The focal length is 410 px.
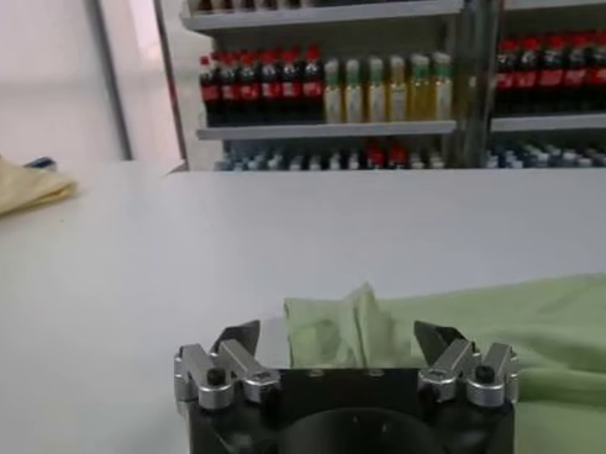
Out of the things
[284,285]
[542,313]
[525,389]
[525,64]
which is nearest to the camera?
[525,389]

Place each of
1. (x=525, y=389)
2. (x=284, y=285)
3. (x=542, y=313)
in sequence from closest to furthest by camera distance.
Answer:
1. (x=525, y=389)
2. (x=542, y=313)
3. (x=284, y=285)

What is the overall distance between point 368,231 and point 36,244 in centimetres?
35.9

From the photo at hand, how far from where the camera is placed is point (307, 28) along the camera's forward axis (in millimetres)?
1570

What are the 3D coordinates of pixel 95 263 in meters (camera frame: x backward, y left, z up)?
(-0.397, 0.201, -0.035)

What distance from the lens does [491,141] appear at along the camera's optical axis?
1555 millimetres

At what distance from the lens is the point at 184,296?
33.5 centimetres

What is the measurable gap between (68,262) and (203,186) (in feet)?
0.749

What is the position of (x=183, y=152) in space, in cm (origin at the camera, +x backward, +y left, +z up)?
(-139.6, 40.6, 25.3)

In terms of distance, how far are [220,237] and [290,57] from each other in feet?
3.699

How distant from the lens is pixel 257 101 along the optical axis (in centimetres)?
141.3

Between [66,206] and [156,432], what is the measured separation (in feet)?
1.441

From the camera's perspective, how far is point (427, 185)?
541 millimetres

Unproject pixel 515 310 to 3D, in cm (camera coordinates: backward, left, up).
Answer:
(-28.4, -15.1, -5.9)

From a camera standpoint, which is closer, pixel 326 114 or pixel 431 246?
pixel 431 246

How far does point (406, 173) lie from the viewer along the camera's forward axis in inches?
23.43

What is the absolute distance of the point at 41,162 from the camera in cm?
68.4

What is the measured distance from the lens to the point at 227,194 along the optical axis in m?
0.559

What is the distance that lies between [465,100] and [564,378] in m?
1.204

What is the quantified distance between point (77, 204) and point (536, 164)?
4.488ft

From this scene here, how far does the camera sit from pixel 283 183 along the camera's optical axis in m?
0.591

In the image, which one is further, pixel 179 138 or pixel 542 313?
pixel 179 138

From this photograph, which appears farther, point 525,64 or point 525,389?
point 525,64
